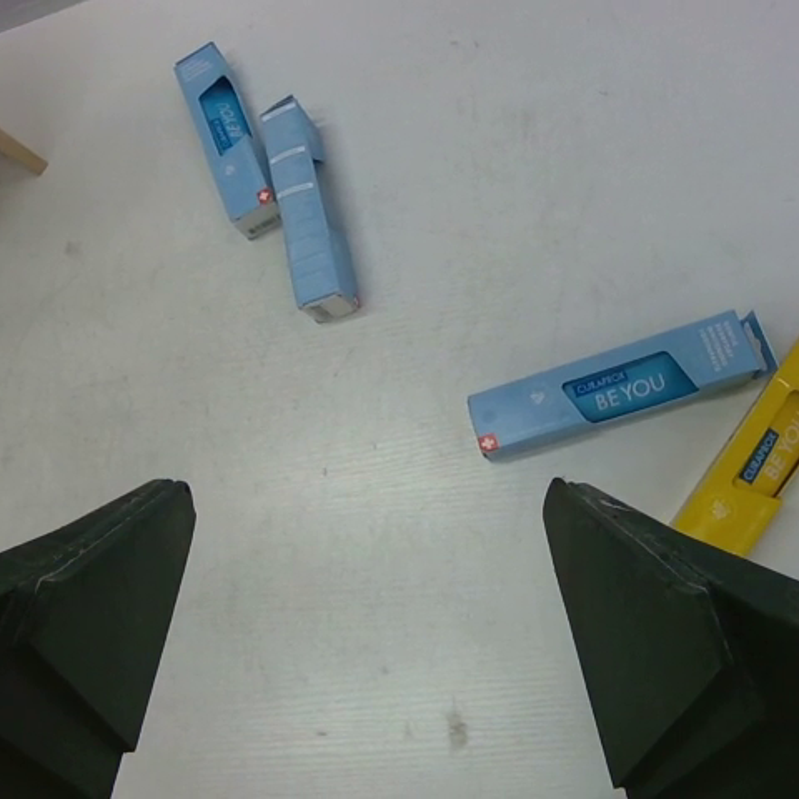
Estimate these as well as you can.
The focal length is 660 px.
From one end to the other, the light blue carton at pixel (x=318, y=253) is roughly 16.6 cm.
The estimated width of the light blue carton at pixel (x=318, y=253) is 3.5 cm.
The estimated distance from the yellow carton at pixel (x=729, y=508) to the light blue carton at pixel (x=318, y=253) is 28.8 cm.
